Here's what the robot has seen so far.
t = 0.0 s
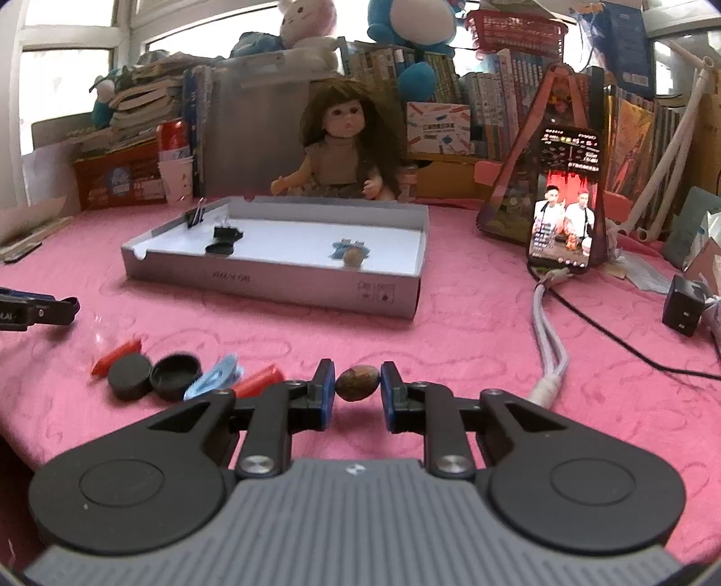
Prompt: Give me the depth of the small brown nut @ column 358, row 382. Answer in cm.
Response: It's 13.9 cm away.

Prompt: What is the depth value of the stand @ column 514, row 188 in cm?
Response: Depth: 39.0 cm.

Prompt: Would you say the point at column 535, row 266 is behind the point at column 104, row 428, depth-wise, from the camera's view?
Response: Yes

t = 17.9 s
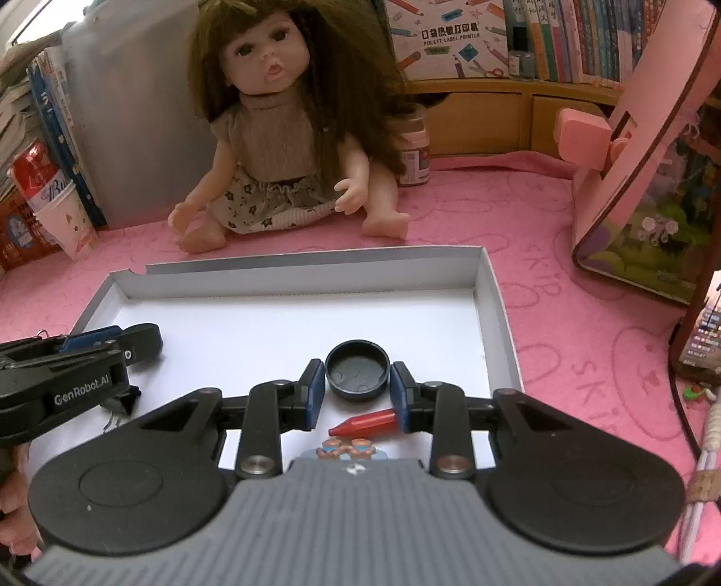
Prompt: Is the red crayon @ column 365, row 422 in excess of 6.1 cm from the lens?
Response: Yes

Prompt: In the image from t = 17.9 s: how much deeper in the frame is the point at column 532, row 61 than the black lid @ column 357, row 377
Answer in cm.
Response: Roughly 9.1 cm.

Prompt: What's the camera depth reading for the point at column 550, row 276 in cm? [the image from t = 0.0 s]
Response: About 28.6 cm.

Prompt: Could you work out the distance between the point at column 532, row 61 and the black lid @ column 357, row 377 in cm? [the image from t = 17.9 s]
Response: Looks like 34.4 cm.

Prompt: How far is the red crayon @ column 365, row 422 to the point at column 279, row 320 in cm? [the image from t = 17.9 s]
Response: About 9.6 cm.

